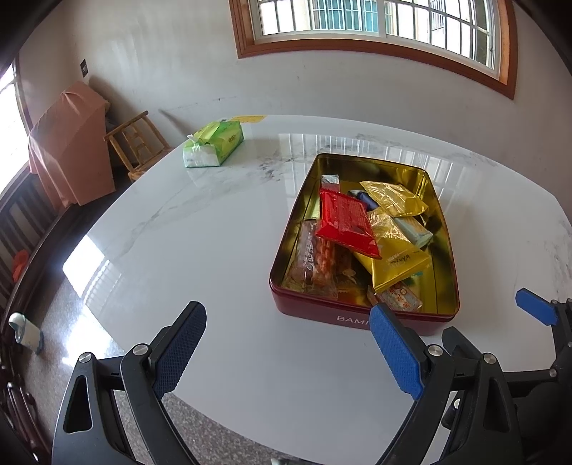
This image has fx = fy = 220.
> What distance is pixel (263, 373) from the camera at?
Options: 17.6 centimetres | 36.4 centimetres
17.6 centimetres
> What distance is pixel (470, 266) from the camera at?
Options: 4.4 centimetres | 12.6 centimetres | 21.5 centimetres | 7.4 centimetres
21.5 centimetres
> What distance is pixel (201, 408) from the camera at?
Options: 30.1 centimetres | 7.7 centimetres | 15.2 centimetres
15.2 centimetres
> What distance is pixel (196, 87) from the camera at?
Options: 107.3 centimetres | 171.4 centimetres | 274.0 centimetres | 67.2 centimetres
107.3 centimetres
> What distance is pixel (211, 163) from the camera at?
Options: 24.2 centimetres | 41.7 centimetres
41.7 centimetres
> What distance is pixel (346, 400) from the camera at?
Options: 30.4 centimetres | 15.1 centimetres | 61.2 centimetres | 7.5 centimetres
15.1 centimetres
